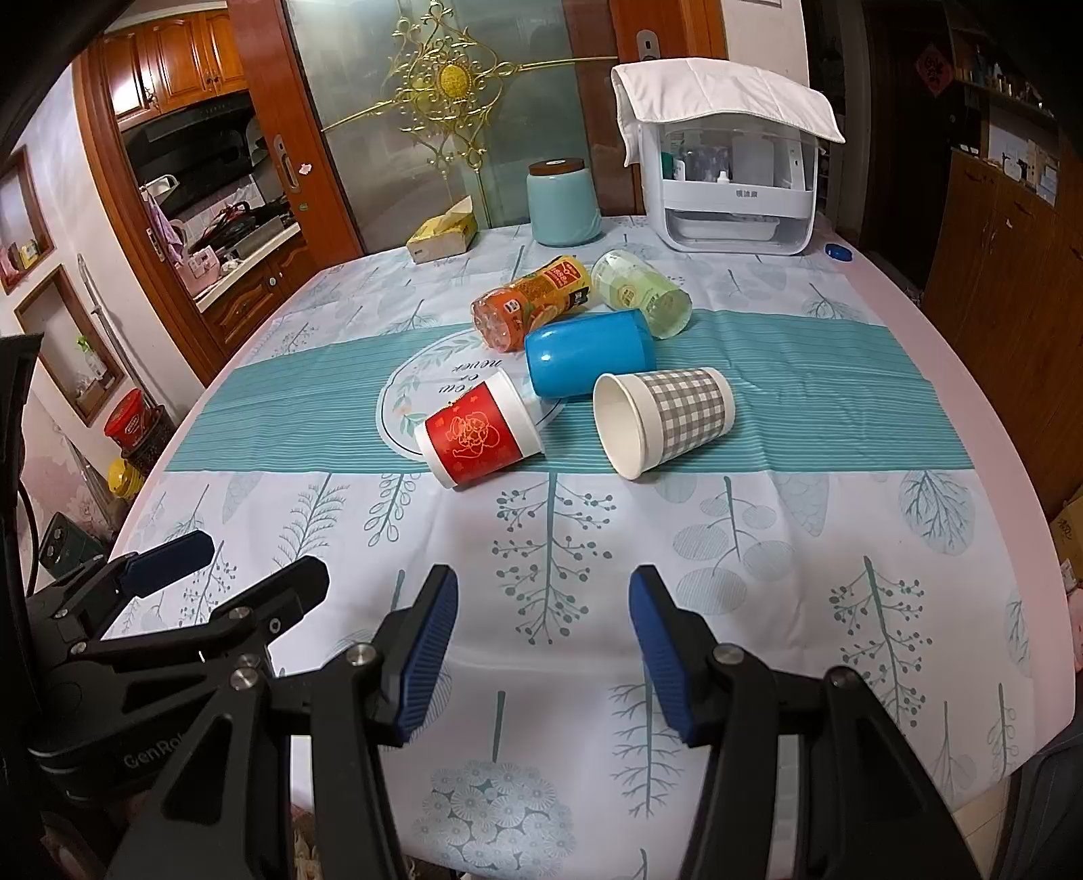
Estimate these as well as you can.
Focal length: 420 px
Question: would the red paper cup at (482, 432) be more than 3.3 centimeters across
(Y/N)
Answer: Y.

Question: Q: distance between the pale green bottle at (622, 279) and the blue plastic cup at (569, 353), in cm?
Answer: 12.8 centimeters.

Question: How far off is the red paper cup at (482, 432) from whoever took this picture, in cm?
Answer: 27.2 centimeters.

